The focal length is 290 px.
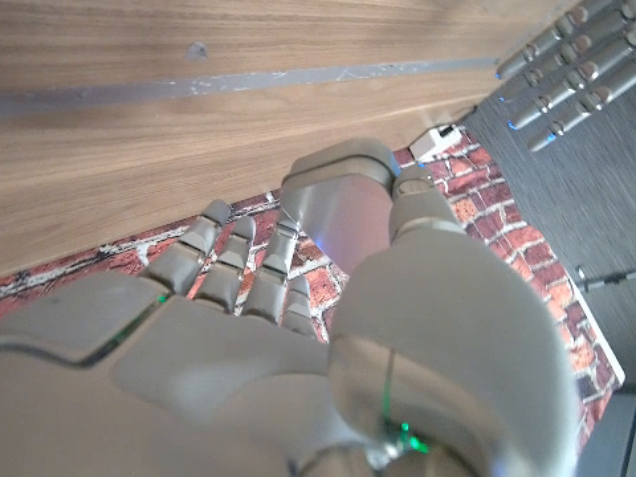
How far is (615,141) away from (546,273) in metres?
1.037

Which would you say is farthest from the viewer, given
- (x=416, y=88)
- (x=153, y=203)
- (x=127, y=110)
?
(x=416, y=88)

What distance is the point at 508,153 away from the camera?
1875mm

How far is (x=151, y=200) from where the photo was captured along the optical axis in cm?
35.9

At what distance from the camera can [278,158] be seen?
0.457 m

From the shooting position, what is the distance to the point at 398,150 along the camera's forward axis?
833 mm

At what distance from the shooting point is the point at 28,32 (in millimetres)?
147

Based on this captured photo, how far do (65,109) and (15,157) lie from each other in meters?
0.056

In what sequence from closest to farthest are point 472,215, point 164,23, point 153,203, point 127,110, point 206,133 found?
point 164,23 < point 127,110 < point 206,133 < point 153,203 < point 472,215

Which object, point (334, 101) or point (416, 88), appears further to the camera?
point (416, 88)

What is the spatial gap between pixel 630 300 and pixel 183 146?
89.75 inches

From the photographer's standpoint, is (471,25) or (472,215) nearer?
(471,25)

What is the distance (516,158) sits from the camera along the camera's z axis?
185.2cm

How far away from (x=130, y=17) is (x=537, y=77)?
1.180ft

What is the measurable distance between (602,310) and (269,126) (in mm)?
2236

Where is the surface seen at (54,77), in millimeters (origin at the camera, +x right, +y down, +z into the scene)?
(-165, -93, 173)

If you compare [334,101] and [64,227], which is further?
[334,101]

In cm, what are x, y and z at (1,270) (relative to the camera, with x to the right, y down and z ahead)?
(-36.9, 3.5, 31.2)

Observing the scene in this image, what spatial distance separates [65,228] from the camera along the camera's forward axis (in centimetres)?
31.0

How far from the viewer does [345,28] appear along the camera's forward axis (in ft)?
0.935

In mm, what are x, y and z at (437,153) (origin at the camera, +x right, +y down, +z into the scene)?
(338, -225, 883)

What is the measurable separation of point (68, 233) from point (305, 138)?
0.328m

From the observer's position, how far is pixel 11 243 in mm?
279
